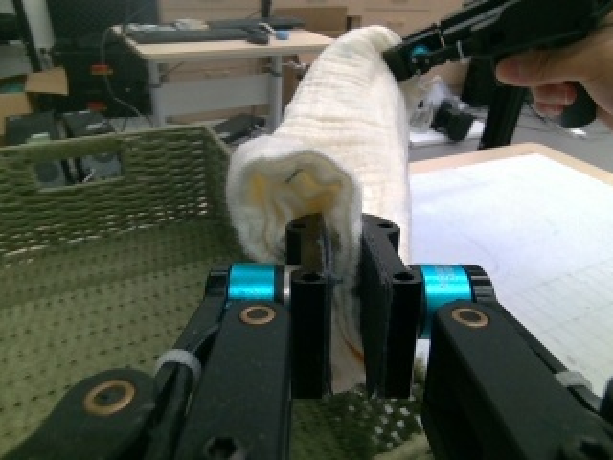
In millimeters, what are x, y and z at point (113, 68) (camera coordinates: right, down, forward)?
(-1147, -964, 2443)

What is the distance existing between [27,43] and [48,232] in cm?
267.3

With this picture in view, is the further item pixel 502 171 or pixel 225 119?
pixel 225 119

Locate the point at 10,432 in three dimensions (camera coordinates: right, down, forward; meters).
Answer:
(-0.198, 0.136, 0.273)

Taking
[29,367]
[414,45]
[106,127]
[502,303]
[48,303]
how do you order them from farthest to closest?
[106,127] > [502,303] > [48,303] > [29,367] > [414,45]

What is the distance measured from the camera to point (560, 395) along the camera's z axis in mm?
53

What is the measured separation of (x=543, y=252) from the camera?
491 mm

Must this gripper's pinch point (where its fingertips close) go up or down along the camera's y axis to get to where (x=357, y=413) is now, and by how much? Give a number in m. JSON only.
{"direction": "down", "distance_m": 0.107}

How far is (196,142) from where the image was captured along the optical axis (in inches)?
17.56

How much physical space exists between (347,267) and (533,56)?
9.76 inches

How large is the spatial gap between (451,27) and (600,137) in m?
3.232

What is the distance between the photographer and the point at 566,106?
29.6cm

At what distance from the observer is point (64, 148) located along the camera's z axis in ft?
1.277

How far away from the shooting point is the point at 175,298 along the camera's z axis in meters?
0.383

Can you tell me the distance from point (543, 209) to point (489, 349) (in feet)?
1.957

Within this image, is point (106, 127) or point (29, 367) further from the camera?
point (106, 127)

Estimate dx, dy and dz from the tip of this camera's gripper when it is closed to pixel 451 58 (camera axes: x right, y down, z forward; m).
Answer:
(0.091, -0.124, 0.170)

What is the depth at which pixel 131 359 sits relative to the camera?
32.3cm

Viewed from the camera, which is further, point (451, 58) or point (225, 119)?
point (225, 119)

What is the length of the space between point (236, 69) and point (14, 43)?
1.510 meters

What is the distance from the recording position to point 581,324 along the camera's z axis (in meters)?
0.393

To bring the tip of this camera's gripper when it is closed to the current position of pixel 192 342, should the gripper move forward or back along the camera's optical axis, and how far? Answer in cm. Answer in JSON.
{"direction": "back", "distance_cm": 4.4}

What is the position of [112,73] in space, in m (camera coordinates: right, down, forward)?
(-1.165, -0.934, 2.456)

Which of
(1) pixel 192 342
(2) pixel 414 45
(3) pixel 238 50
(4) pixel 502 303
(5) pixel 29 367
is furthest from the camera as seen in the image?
(3) pixel 238 50

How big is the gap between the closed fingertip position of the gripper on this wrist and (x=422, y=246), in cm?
39.4

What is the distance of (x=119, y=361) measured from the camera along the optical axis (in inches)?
12.66

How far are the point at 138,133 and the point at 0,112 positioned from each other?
87.06 inches
